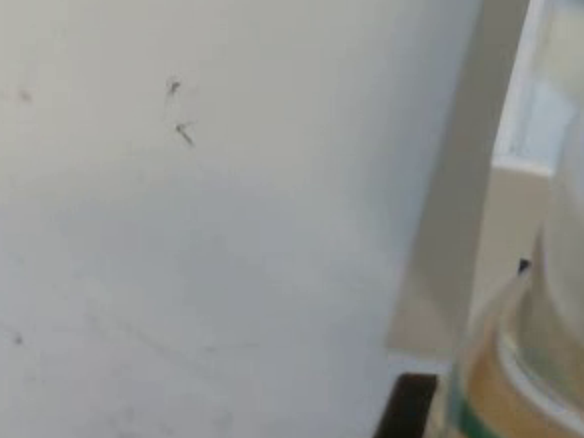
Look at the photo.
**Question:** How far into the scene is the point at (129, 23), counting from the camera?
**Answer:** Roughly 42.1 cm.

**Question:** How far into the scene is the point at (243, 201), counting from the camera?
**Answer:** Roughly 37.0 cm.

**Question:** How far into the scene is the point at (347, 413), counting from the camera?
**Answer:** Roughly 32.4 cm.

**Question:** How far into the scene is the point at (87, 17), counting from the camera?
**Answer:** Roughly 42.4 cm.

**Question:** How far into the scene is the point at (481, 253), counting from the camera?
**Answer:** Roughly 30.2 cm.

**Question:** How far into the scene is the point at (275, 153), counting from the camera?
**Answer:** Roughly 38.2 cm.

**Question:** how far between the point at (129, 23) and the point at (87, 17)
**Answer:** Roughly 1.5 cm.

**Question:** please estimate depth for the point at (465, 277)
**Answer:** Roughly 34.9 cm.

